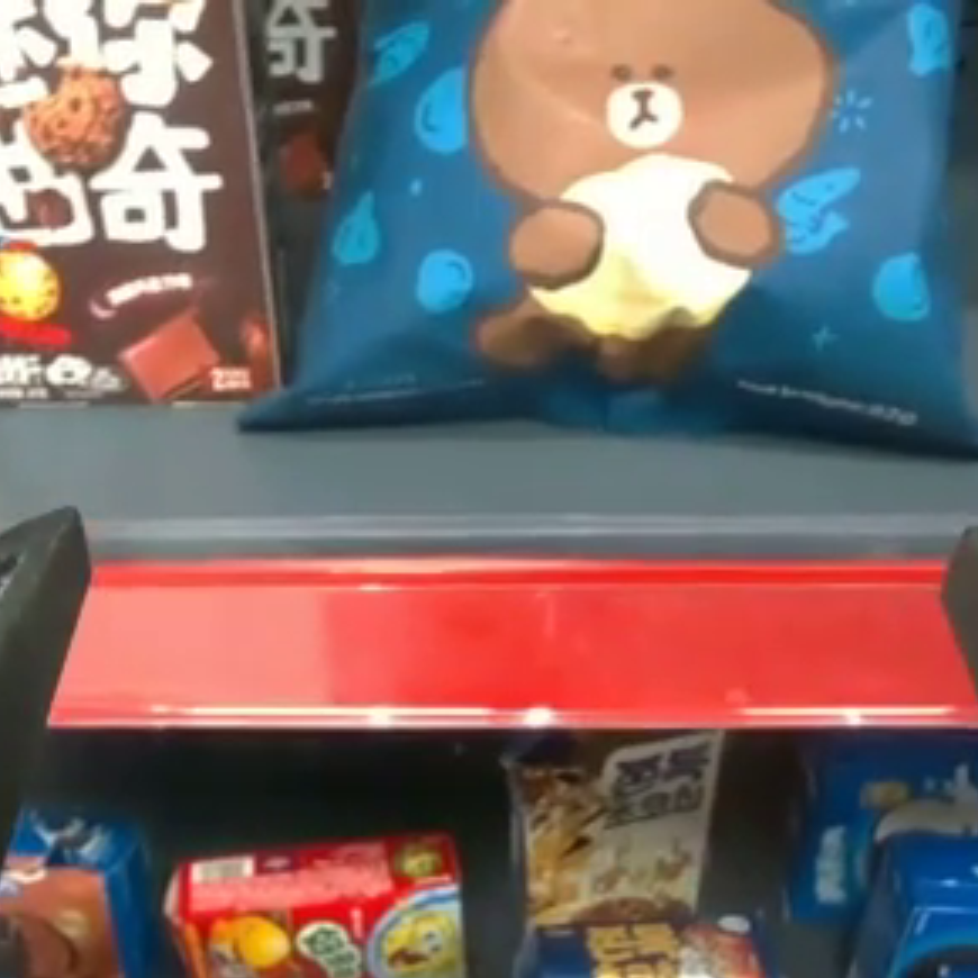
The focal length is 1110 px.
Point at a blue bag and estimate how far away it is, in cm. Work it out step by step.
Location: (635, 231)
Endpoints: (328, 227), (942, 227)
Size in pixels = 942 - 328 = 614 px
Real size ≈ 15.4 cm
Depth = focal length × real size / size in pixels = 1110 × 15.4 / 614 = 27.8 cm
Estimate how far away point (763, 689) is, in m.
0.275
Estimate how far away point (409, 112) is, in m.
0.279
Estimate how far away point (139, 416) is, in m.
0.330
